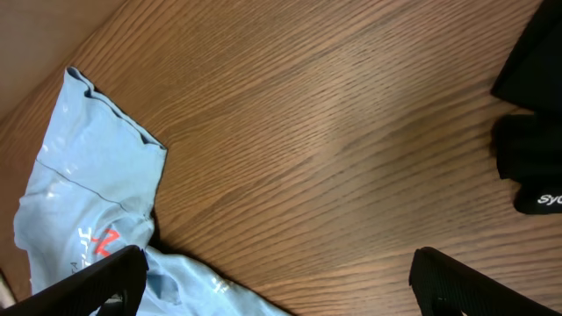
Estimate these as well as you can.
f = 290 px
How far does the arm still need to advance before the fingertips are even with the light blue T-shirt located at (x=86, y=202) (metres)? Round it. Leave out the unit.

0.28

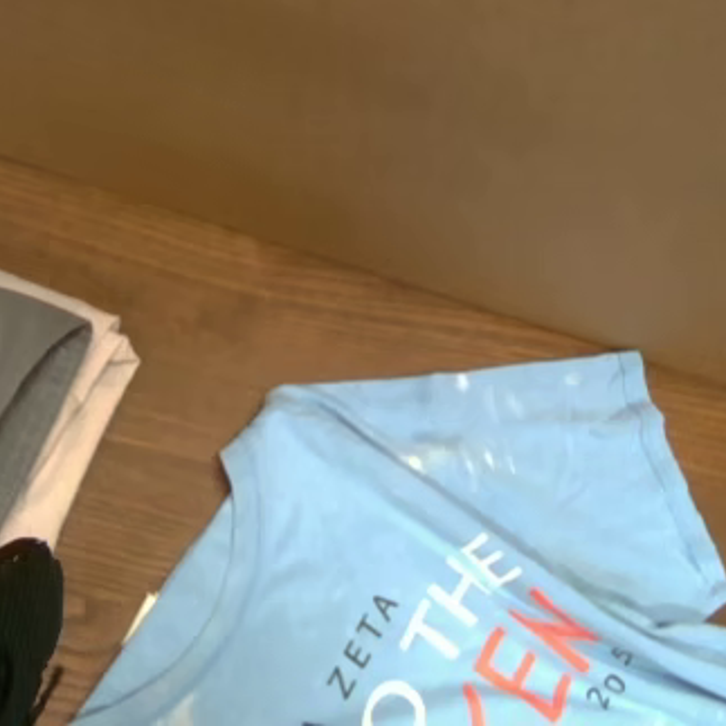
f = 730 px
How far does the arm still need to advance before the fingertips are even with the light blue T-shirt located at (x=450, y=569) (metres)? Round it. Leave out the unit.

0.26

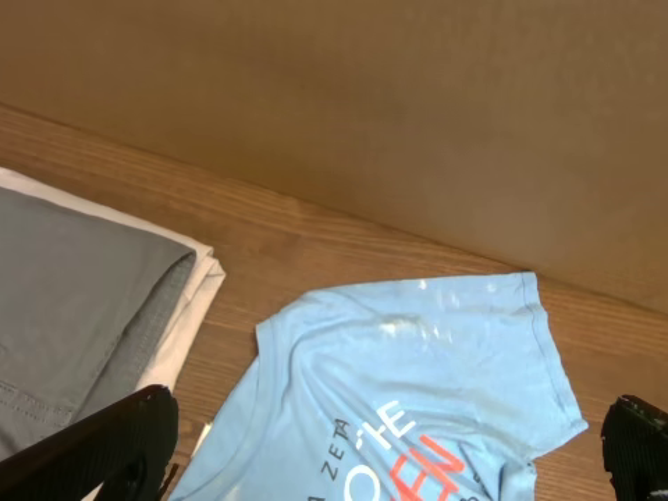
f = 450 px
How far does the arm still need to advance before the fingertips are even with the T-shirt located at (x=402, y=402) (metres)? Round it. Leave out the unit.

0.26

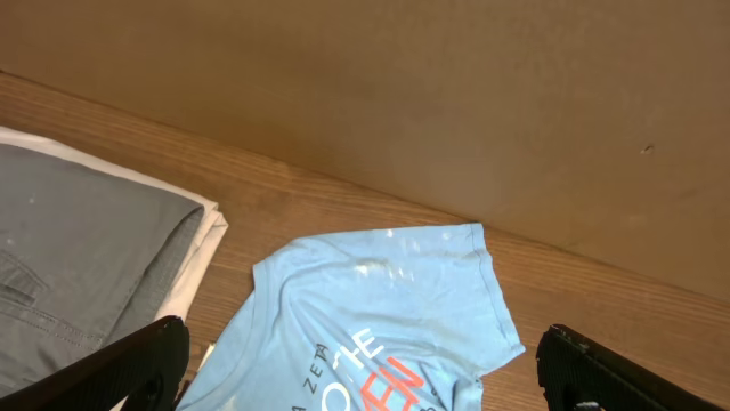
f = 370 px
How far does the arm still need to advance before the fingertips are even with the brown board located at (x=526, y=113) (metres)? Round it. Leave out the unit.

0.28

